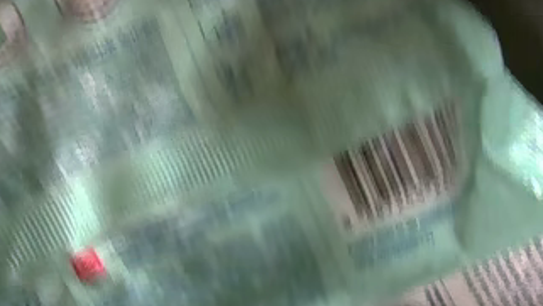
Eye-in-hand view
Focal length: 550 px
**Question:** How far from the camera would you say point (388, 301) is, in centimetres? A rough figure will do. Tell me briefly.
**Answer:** Around 11 cm.

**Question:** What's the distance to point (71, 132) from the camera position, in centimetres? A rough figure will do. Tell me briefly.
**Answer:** 10 cm from the camera.

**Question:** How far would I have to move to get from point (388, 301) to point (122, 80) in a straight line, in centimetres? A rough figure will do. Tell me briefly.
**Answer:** Close to 7 cm.

